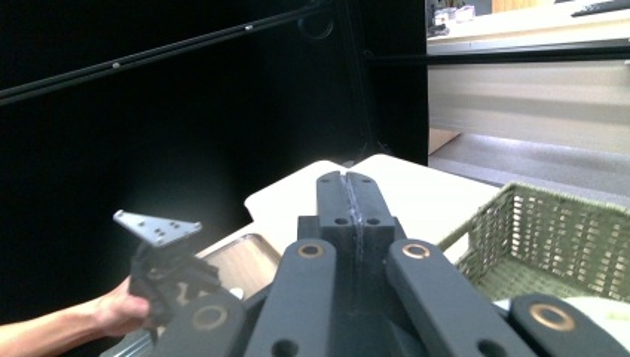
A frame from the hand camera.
Comparing the spot at pixel (262, 198) and the spot at pixel (507, 213), the more distant object is the spot at pixel (262, 198).
The spot at pixel (596, 122) sits 4.1 feet from the camera.
In camera coordinates, the spot at pixel (354, 101) has a depth of 5.6 feet.
Along the camera's viewing axis, the spot at pixel (272, 116) is 5.0 feet out.
By my estimate, the spot at pixel (433, 104) is 5.9 feet from the camera.
The camera's distance to the spot at pixel (482, 146) comes out to 6.7 feet.
